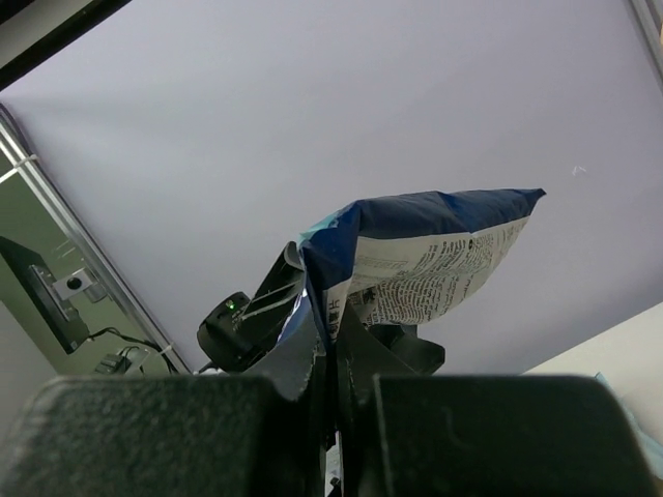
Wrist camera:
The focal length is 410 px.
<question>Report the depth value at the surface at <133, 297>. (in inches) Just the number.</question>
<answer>31.2</answer>
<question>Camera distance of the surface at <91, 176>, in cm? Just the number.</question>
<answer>75.6</answer>
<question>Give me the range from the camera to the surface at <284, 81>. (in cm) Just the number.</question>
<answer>70.7</answer>
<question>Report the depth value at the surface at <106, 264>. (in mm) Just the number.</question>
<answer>775</answer>
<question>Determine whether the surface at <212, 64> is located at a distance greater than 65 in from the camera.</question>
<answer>No.</answer>
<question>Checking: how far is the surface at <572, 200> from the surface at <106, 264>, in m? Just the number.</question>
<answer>0.877</answer>
